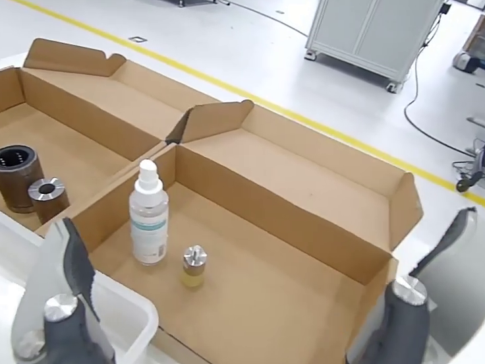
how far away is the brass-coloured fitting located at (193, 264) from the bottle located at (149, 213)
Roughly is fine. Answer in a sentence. They're about 3 inches apart.
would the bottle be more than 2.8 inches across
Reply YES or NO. NO
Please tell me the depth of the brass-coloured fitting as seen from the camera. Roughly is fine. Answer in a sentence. I'd say 13 inches.
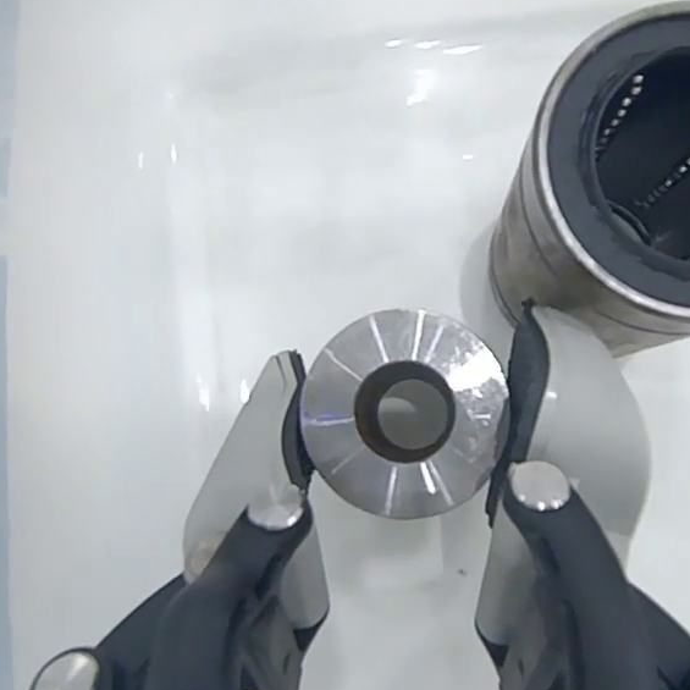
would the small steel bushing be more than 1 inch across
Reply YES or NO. YES
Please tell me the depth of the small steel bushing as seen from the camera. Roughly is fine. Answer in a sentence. I'd say 4 inches.
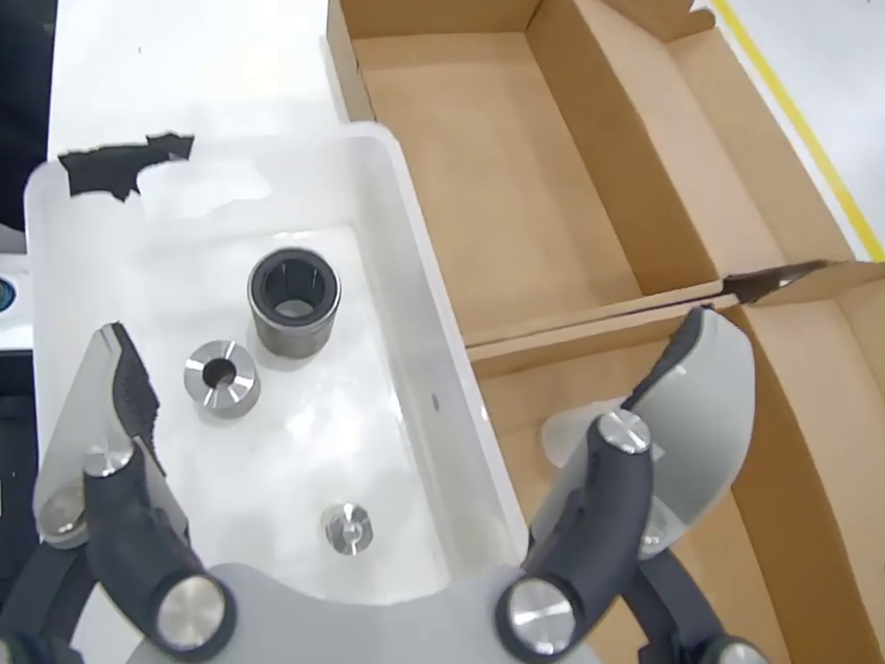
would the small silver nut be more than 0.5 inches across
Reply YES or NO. YES
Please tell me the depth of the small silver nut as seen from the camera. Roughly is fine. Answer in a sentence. I'd say 9 inches.
